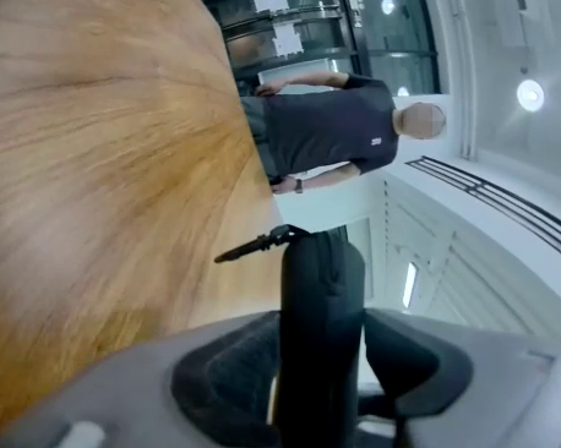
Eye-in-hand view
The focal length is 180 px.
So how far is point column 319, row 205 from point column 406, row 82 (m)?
Close to 2.794 metres.
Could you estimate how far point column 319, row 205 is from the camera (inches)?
Close to 129.4 inches.
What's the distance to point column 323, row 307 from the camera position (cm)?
It's about 7.8 centimetres away.
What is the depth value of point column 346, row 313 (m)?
That's 0.077 metres.
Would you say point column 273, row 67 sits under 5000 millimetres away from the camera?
yes
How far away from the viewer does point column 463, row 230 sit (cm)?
It's about 130.1 centimetres away.
